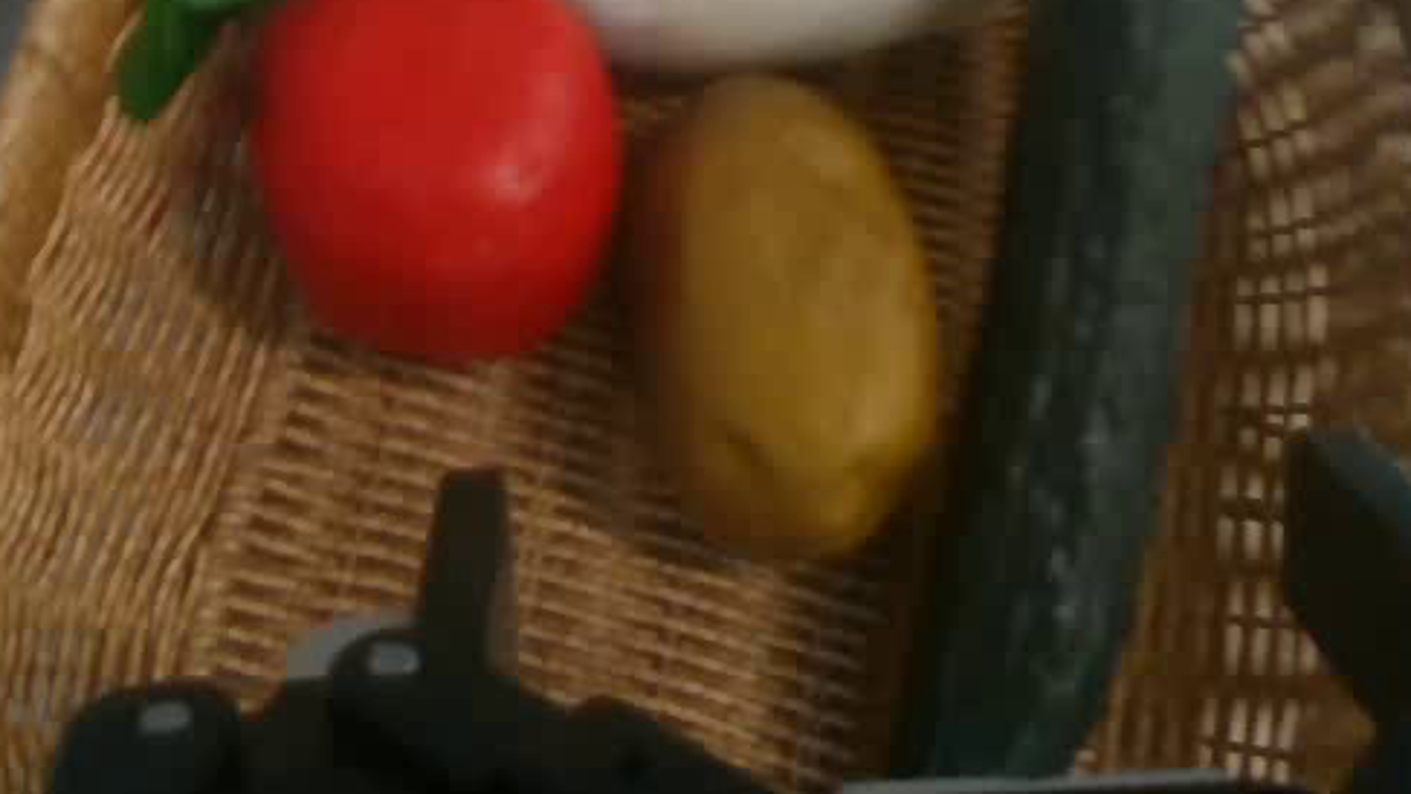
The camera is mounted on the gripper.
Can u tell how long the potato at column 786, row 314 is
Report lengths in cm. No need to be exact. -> 9cm
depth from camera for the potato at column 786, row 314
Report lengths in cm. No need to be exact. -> 30cm
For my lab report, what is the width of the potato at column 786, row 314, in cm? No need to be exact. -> 5cm
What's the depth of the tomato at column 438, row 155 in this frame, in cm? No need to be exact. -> 30cm
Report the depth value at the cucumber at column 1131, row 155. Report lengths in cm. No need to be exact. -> 30cm
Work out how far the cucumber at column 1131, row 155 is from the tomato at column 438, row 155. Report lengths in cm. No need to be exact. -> 12cm
